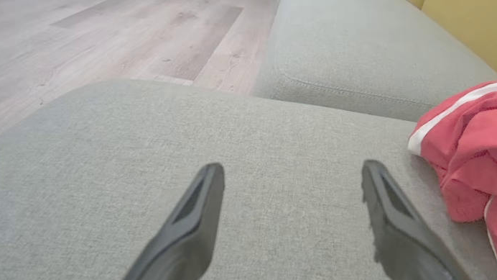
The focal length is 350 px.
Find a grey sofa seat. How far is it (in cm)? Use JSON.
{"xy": [363, 57], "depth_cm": 68.9}
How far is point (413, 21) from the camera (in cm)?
105.8
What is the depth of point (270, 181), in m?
0.30
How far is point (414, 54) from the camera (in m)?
0.75
